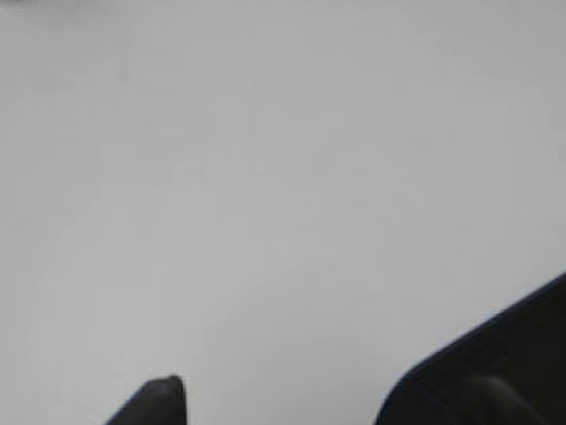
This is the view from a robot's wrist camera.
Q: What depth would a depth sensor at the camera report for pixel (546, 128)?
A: 36.9 centimetres
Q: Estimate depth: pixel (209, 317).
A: 33.5 centimetres
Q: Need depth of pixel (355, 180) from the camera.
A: 36.1 centimetres
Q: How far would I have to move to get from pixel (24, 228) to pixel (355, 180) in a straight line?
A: 15.1 centimetres
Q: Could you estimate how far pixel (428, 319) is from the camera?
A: 33.1 centimetres
